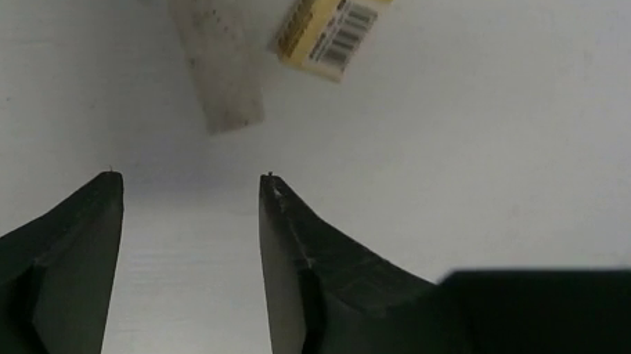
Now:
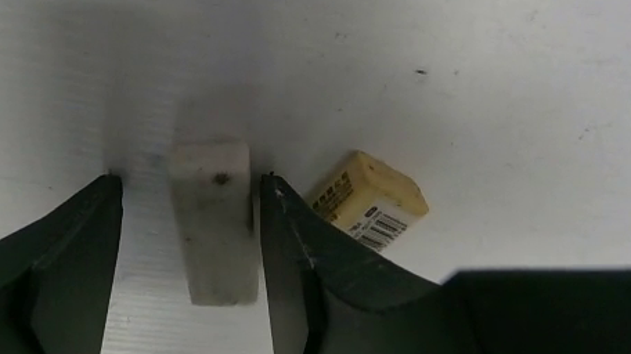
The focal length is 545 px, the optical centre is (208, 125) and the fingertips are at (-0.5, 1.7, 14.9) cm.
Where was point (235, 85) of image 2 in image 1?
out of view
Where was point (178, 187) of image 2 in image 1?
[173, 5]
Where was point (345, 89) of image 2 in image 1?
out of view
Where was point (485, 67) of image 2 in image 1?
out of view
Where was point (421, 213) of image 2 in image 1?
[388, 0]
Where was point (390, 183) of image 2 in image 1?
out of view
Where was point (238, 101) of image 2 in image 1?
out of view
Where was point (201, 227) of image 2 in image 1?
[201, 46]
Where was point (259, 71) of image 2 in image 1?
out of view
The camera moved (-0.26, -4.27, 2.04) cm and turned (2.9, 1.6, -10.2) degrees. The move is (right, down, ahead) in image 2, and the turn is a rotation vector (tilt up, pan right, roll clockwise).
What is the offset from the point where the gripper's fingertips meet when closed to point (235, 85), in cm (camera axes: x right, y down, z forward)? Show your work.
In image 1: out of view, so can't triangulate
Estimated depth ≈ 13.3 cm
Right of the camera = (x − centre x) × depth ÷ focal length = (235 − 208) × 13.3 ÷ 545 = 0.7 cm
Down from the camera = (y − centre y) × depth ÷ focal length = (85 − 125) × 13.3 ÷ 545 = -1.0 cm
Offset = (right, down, depth) − fingertips = (0.7, -1.0, 13.3) − (-0.5, 1.7, 14.9) = (1.2, -2.7, -1.6) cm
Between the fingers? no
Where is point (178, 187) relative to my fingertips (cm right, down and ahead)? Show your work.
In image 1: (173, 5)
Lens distortion: small
Without the rotation = (173, 5) rotated by (-2.9, -1.6, 10.2) degrees = (177, 28)
Parallax in y = 28 − 187 = -159 px
Pixels from centre = 28 − 125 = -97 px
Depth = (focal length × move down − pixels from centre × move ahead) ÷ parallax = (545 × (-4.27) − (-97) × 2.04) ÷ (-159) = (-2327.15 − (-197.88)) ÷ (-159) = -2129.27 ÷ (-159) = 13.4 cm
Right of the camera = (x − centre x) × depth ÷ focal length = (178 − 208) × 13.4 ÷ 545 = -0.7 cm
Down from the camera = (y − centre y) × depth ÷ focal length = (187 − 125) × 13.4 ÷ 545 = 1.5 cm
Offset = (right, down, depth) − fingertips = (-0.7, 1.5, 13.4) − (-0.5, 1.7, 14.9) = (-0.2, -0.2, -1.5) cm
Between the fingers? maybe
